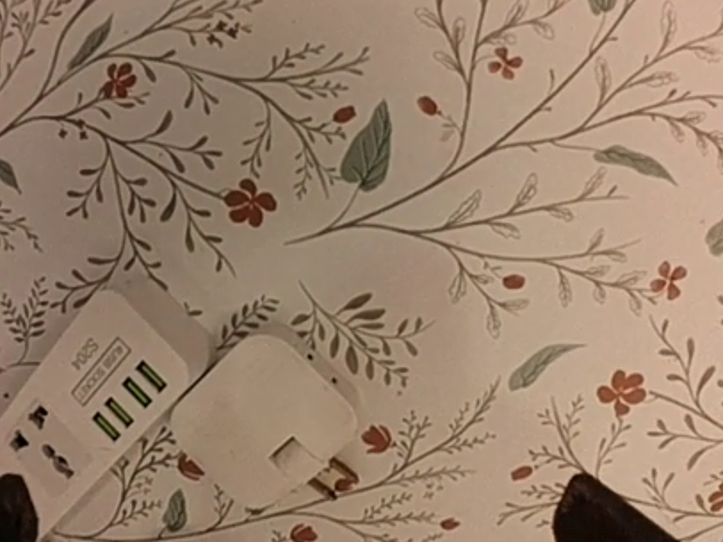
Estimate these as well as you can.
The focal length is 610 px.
If the gripper's fingertips can go 200 mm, is the plug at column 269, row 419 close enough to reach in a straight line?
yes
If the plug stays put, which way does the white universal socket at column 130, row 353 go to reach it, right or left?
right
